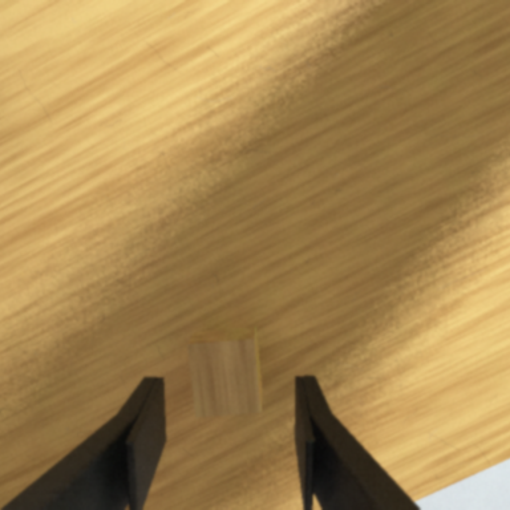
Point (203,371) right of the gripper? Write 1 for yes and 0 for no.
0
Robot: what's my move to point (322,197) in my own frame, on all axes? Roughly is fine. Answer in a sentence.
The move is 4 cm to the right, 6 cm up and 8 cm forward.
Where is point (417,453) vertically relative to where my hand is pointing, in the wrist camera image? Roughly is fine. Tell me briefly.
6 cm down in the tool frame.
